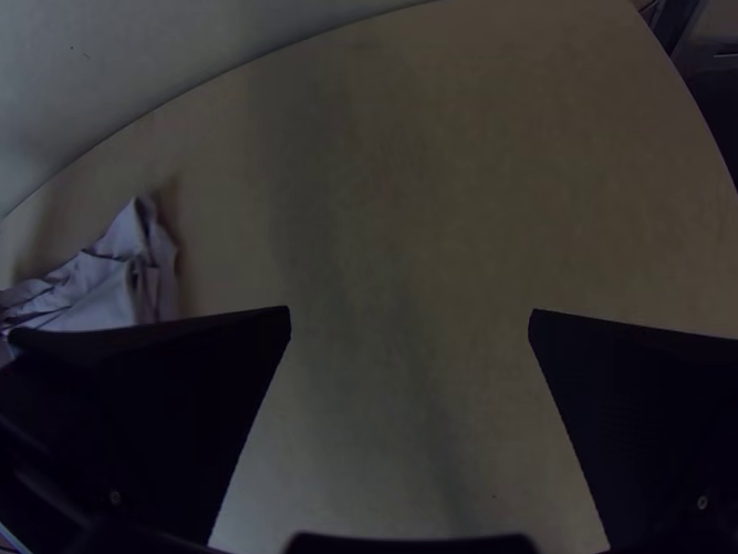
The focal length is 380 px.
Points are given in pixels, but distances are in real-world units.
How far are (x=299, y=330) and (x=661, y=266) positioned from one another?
11.81 inches

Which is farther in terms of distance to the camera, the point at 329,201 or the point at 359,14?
the point at 359,14

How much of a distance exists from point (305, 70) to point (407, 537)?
0.450 meters

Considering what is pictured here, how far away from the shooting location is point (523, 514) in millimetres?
243

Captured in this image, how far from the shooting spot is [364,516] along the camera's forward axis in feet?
0.904

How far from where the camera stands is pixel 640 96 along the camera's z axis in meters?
0.253

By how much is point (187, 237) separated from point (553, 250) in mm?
339

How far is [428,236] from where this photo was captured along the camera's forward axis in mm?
293

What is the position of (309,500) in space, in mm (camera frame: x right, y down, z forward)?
(-56, 197, 289)

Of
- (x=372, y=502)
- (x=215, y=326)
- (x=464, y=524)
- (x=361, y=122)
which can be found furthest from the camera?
(x=361, y=122)

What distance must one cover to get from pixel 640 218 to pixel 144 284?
1.545 feet

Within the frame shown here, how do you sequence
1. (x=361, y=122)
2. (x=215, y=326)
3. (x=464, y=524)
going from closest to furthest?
(x=215, y=326) < (x=464, y=524) < (x=361, y=122)

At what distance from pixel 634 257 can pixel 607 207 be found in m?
0.046

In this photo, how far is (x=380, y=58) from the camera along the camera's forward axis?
32.8cm

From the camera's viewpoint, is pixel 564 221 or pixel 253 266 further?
pixel 253 266

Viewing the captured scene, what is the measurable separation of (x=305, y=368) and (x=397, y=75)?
10.79 inches

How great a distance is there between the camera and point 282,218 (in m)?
0.330

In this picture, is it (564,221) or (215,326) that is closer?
(215,326)

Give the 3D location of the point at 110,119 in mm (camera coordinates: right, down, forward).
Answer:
(-384, -206, 422)

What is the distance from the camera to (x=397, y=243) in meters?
0.299

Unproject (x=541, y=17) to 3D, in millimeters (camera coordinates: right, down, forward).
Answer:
(171, -259, 288)

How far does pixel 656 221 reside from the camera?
24.1 centimetres

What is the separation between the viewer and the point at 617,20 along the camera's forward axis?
0.264m
